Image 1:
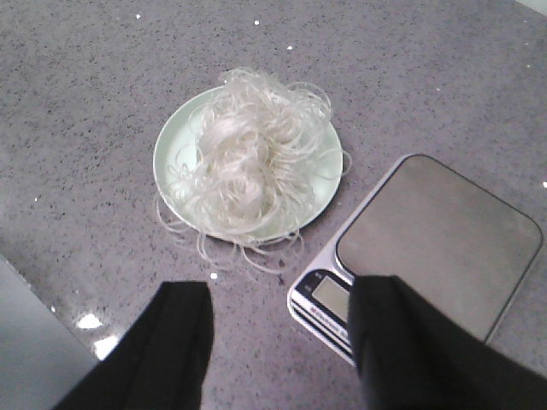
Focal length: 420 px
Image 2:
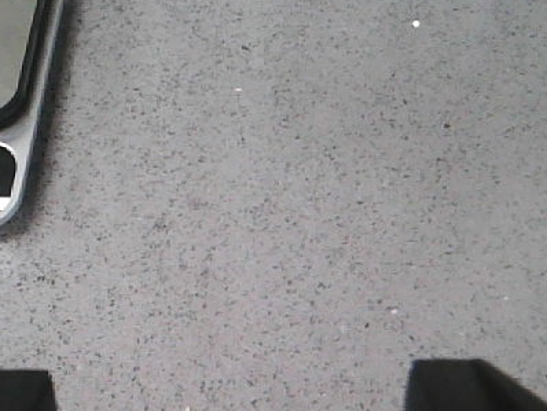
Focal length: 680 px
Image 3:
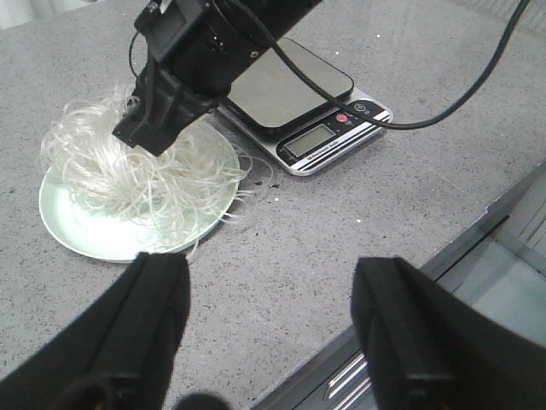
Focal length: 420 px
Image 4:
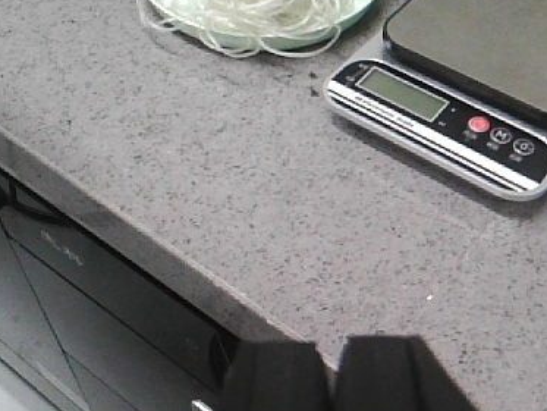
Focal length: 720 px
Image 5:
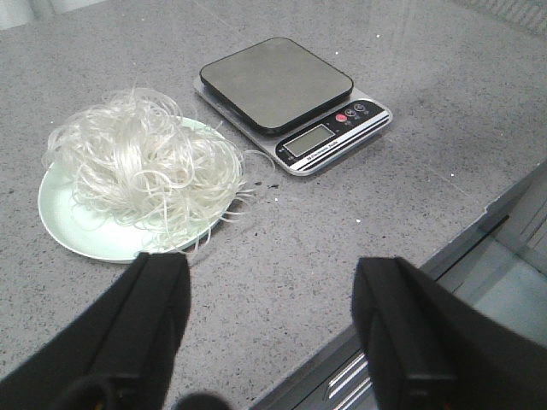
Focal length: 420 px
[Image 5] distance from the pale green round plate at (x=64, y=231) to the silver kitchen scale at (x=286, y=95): 258 mm
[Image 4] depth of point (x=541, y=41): 445 mm
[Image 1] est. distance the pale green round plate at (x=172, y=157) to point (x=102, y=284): 136 mm
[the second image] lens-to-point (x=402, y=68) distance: 415 mm
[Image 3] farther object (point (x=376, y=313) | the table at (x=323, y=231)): The table at (x=323, y=231)
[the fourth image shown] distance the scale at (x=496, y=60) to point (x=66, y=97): 269 mm
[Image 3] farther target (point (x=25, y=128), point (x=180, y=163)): Point (x=25, y=128)
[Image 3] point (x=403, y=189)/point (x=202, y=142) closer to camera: Point (x=202, y=142)
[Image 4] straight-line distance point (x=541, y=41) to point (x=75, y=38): 309 mm
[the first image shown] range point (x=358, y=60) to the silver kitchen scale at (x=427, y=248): 253 mm
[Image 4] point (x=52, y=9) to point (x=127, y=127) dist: 137 mm
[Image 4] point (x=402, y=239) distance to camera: 392 mm
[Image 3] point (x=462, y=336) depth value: 75 mm
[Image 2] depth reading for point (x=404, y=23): 435 mm
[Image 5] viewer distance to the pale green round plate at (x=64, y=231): 368 mm
